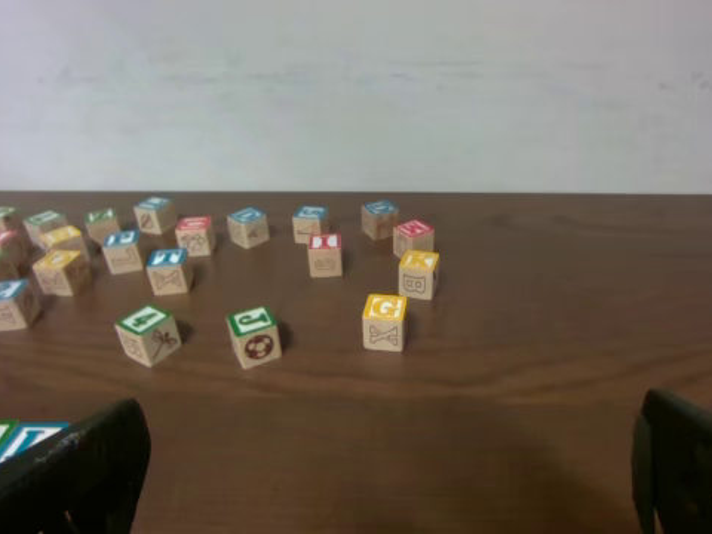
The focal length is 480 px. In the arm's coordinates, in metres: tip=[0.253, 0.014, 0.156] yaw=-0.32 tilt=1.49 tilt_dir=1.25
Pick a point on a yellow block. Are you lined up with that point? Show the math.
Yellow block: at (383, 304)
Spot straight below the gripper: below the picture
Offset right in the picture ≈ -0.006 m
Offset up in the picture ≈ 0.232 m
Picture right, in the arm's axes = (cos(yaw), sin(yaw)) = (cos(-0.32), sin(-0.32)) = (0.949, -0.315)
Picture up, in the arm's axes = (-sin(yaw), cos(yaw)) = (0.315, 0.949)
Move = offset right × picture right + offset up × picture up = -0.006 × (0.949, -0.315) + 0.232 × (0.315, 0.949) = (0.067, 0.222) m
New position = tip + move = (0.253, 0.014) + (0.067, 0.222) = (0.320, 0.236) m
Length of the move = √(0.067² + 0.222²) = 0.232 m
Lined up (within 0.02 m)? 0.232 ≥ 0.02, so no
